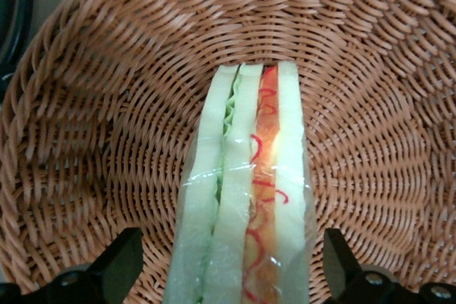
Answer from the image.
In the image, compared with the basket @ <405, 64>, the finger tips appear lower.
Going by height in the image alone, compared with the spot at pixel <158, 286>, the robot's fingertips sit higher.
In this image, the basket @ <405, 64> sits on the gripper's right.
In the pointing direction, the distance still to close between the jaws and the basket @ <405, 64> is 1.8 inches.
